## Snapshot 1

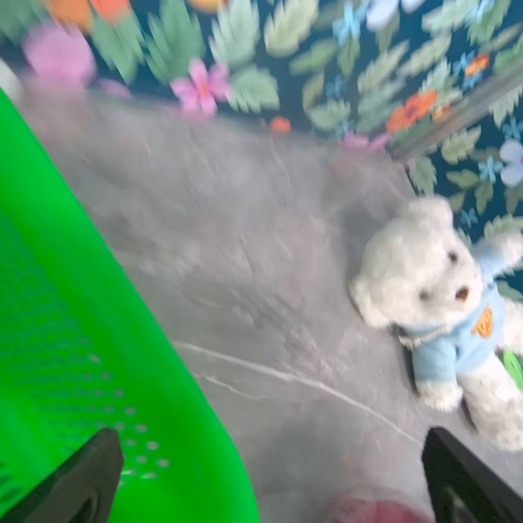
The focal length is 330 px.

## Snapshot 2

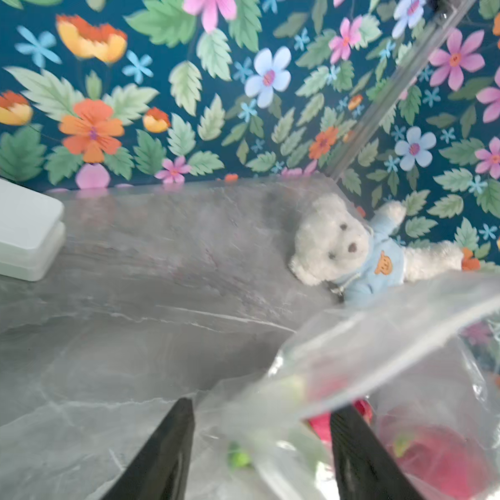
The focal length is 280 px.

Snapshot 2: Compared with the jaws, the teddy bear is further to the right in the image.
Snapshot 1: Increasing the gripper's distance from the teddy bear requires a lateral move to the left.
